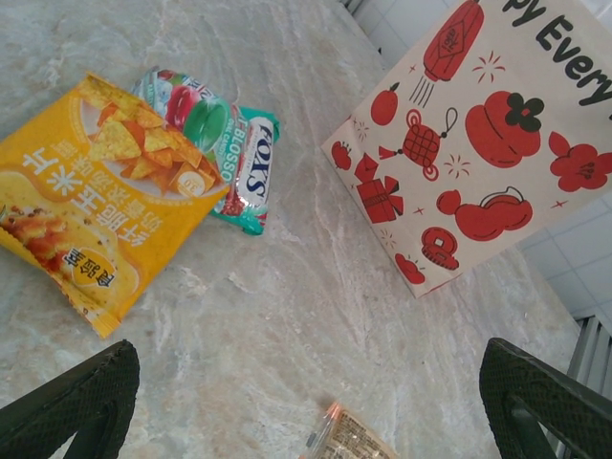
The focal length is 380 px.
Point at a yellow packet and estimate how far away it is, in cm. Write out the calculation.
Location: (97, 201)
Edges: (23, 126), (170, 260)
Apparent size = √((170 − 23)² + (260 − 126)²) = 199 px
Real size ≈ 12.9 cm
Distance from the camera = focal length × real size ÷ apparent size = 380 × 12.9 ÷ 199 = 24.6 cm
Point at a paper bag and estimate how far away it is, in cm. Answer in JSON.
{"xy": [478, 143], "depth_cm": 29.8}
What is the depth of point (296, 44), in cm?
53.8
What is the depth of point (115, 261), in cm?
24.7
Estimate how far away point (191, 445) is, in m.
0.238
